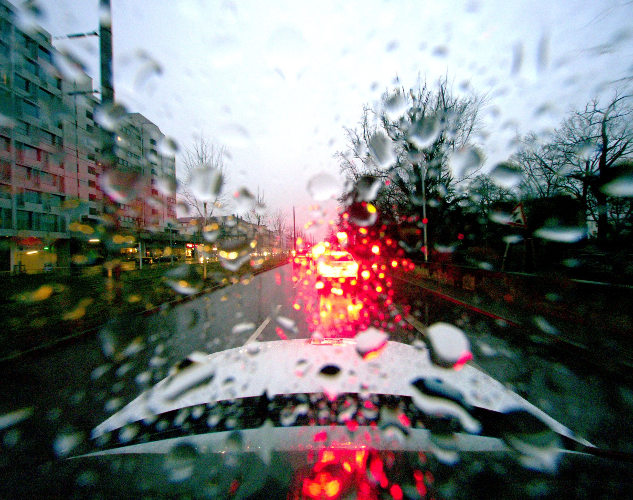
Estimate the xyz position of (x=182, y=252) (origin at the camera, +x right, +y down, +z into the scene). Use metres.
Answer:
(-37.22, 1.06, 63.83)

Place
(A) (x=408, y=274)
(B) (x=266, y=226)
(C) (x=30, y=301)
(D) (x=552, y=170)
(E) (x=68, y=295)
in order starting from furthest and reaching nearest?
(B) (x=266, y=226)
(A) (x=408, y=274)
(E) (x=68, y=295)
(C) (x=30, y=301)
(D) (x=552, y=170)

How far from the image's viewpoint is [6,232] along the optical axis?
91.9ft

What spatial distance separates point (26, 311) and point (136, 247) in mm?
45820

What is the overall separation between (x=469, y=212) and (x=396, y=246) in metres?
13.8

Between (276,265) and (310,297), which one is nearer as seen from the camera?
(310,297)

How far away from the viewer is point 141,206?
6372cm

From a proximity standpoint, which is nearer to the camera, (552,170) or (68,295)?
(552,170)

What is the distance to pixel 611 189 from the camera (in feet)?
18.5

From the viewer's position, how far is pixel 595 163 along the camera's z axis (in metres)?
5.89

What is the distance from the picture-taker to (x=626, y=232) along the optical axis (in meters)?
6.00

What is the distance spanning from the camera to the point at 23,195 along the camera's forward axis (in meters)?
29.8

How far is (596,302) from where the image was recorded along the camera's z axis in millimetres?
4092

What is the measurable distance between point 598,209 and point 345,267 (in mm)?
7344

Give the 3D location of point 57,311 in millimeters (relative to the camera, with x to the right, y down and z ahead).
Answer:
(-6580, 1538, 5908)

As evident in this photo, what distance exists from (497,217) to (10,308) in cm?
1381

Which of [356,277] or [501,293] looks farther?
[356,277]

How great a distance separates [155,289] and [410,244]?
1458cm

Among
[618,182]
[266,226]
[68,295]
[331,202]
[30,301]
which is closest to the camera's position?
[618,182]

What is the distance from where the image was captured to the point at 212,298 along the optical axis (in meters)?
7.59

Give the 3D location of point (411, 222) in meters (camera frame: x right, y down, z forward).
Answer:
(6.77, -1.95, 17.61)

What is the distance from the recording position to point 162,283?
10688mm

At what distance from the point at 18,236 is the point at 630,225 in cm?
5041
